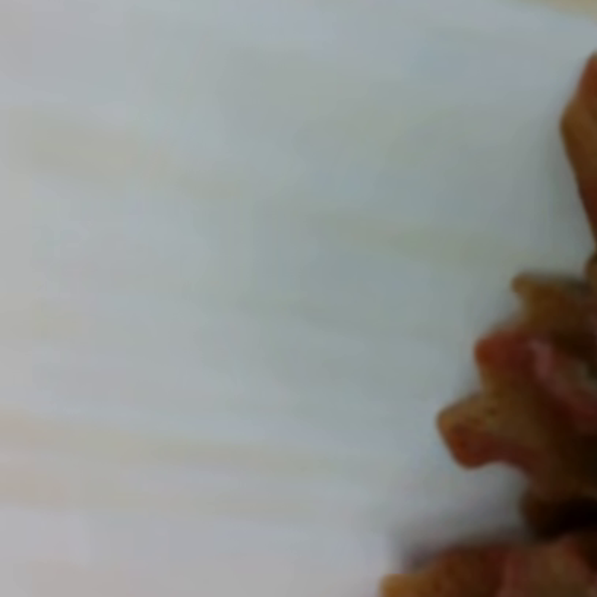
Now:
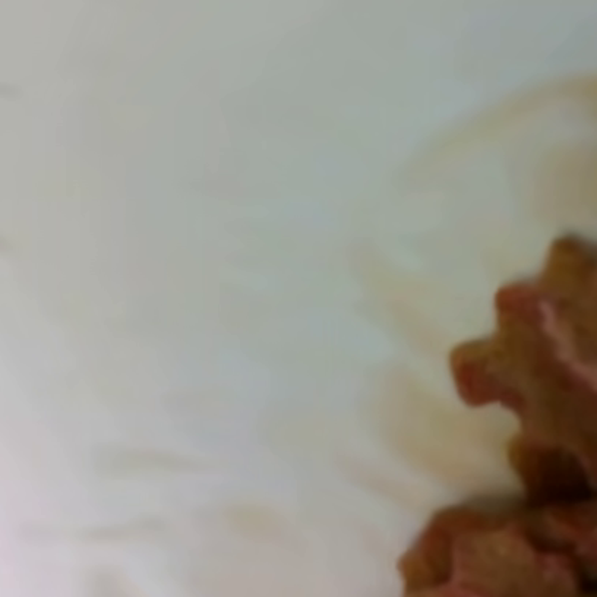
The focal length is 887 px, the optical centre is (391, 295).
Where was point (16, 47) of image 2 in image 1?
out of view
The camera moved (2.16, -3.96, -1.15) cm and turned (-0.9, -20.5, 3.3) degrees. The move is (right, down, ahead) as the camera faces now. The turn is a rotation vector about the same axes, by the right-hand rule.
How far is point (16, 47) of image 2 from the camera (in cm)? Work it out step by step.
Match in image 1: out of view, so can't triangulate
Depth by eye ≈ 13.0 cm
